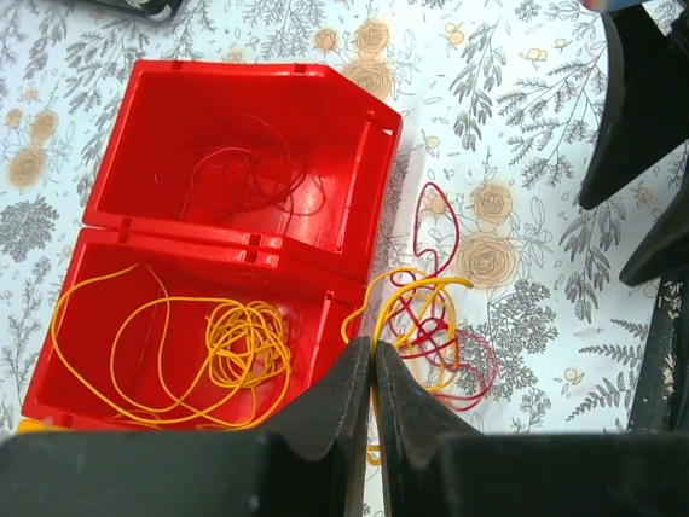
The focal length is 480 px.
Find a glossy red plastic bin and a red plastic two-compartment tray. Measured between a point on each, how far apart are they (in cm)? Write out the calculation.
Glossy red plastic bin: pixel (208, 132), depth ≈ 36.8 cm
Red plastic two-compartment tray: pixel (167, 208), depth ≈ 35.2 cm
Gap in the image plane ≈ 6.7 cm
Depth gap = 36.8 - 35.2 = 1.6 cm
Straight-line distance = sqrt(gap in the image plane^2 + depth gap^2) = sqrt(6.7^2 + 1.6^2) = 6.9 cm
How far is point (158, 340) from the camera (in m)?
0.352
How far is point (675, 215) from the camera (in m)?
0.202
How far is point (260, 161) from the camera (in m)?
0.371
